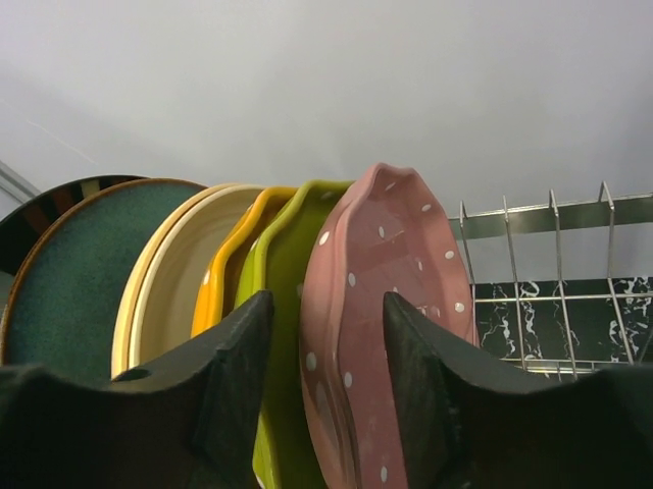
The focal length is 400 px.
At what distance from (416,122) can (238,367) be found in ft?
1.312

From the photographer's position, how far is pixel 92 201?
22.5 cm

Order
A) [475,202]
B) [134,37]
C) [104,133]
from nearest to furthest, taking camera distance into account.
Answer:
1. [134,37]
2. [475,202]
3. [104,133]

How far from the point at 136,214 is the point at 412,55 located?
0.291 m

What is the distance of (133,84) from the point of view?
47.7 centimetres

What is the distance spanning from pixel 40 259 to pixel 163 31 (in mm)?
319

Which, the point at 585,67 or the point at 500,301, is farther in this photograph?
the point at 500,301

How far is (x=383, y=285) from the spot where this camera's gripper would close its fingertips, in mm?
34

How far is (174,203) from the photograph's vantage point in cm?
27.3

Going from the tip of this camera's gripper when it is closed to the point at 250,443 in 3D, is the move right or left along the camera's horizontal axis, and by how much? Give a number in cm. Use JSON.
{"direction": "left", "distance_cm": 2.1}

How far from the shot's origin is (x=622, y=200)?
25.9 cm

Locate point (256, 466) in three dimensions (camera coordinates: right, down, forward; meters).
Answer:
(-0.025, 0.075, 0.136)

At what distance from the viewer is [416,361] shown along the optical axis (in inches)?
3.59

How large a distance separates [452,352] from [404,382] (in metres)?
0.024

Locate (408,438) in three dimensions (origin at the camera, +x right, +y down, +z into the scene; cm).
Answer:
(2.0, 4.9, 10.2)

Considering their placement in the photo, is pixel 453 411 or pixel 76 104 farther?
pixel 76 104

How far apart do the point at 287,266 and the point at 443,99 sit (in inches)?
12.87

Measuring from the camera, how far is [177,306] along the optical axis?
18.3 cm

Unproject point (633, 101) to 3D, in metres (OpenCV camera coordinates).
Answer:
(0.286, -0.140, 0.374)

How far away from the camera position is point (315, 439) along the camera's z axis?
132mm

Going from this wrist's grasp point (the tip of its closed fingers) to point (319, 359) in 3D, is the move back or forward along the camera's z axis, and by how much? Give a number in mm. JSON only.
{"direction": "back", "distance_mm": 18}

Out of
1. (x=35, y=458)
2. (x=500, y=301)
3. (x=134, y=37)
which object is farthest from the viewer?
(x=500, y=301)

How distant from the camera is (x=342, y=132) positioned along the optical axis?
47.1 cm

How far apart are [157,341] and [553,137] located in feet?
1.407

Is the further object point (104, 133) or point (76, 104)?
point (104, 133)

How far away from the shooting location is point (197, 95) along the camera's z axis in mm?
471

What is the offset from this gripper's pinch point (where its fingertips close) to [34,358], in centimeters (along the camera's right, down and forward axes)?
(-14.1, 3.3, 4.1)
